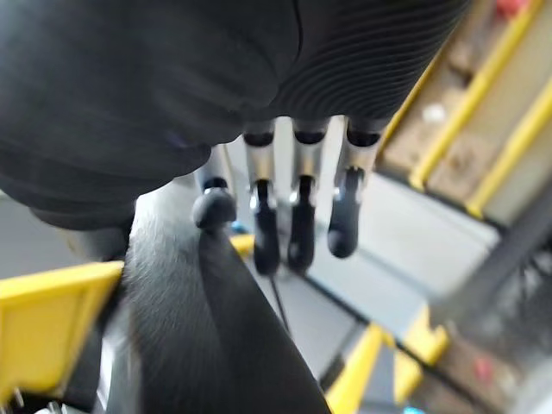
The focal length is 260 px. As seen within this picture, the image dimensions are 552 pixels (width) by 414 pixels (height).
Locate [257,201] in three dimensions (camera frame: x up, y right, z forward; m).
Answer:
(0.008, -0.006, 0.132)

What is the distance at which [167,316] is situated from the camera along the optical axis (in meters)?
0.08

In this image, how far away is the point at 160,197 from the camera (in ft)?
0.36

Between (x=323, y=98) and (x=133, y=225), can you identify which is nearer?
(x=323, y=98)

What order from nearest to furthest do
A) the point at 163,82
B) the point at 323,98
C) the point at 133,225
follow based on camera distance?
the point at 163,82 → the point at 323,98 → the point at 133,225

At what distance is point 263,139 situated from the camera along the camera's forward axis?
0.12 meters

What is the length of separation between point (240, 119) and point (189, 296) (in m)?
0.06

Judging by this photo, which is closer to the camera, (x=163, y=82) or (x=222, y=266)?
(x=163, y=82)

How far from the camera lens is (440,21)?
6.1 cm

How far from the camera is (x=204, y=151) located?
8.1 cm

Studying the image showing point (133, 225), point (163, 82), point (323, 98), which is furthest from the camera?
point (133, 225)

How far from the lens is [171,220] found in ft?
0.36

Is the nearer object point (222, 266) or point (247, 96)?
point (247, 96)

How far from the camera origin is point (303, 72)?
2.75 inches

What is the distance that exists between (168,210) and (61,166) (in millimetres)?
49

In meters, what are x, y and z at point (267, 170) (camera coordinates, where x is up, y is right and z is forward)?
(0.023, -0.001, 0.131)

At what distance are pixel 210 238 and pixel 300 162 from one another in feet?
0.19

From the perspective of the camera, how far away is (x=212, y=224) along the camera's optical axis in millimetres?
112

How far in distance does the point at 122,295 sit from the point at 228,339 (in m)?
0.04

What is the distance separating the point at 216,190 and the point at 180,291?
0.155 ft

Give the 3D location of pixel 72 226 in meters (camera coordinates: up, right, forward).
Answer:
(-0.004, -0.074, 0.098)

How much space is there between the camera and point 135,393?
70 mm
